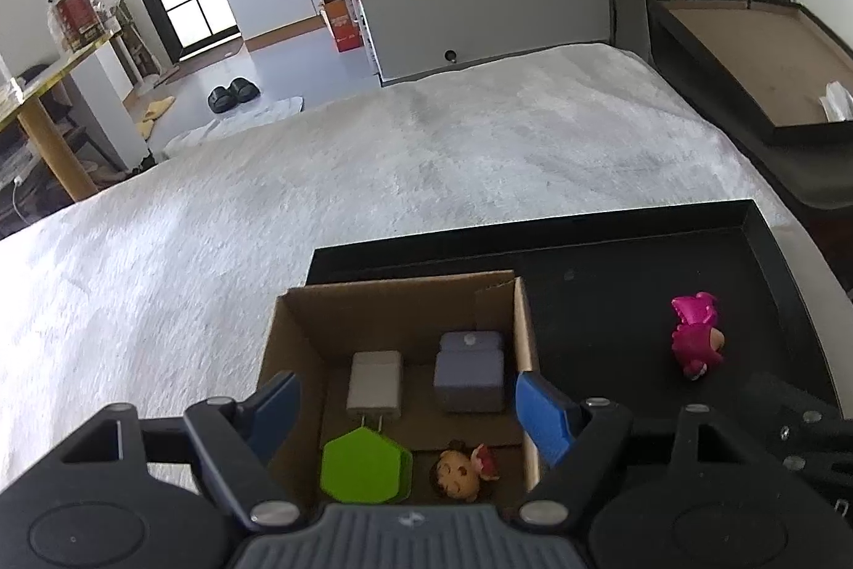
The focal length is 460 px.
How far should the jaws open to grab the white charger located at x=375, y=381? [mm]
37 millimeters.
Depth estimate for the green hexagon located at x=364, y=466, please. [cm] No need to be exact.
25 centimeters.
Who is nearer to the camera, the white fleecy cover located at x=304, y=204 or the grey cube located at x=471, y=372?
The grey cube.
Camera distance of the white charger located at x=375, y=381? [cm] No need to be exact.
31 centimeters.
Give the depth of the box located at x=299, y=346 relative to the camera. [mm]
303 millimeters.
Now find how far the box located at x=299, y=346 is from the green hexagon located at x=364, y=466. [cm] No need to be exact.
10 centimeters.
